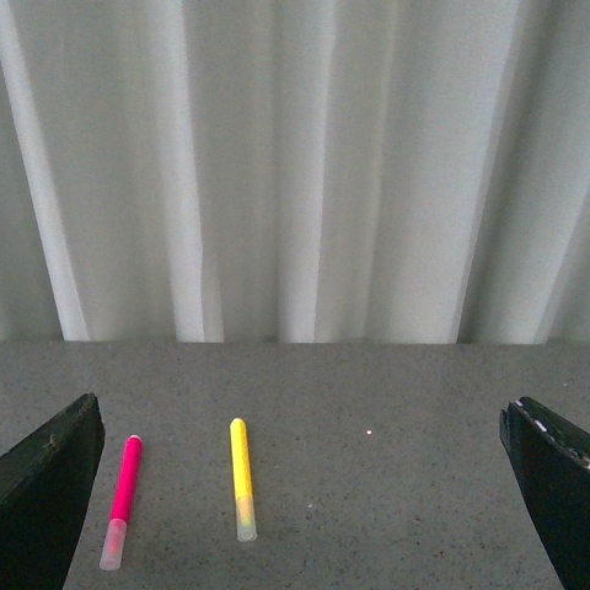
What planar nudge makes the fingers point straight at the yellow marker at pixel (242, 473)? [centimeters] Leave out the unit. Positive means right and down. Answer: (-2, 28)
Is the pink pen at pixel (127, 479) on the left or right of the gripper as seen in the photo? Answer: left
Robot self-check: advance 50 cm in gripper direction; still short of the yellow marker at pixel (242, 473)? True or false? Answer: False
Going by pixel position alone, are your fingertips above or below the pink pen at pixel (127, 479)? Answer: Above
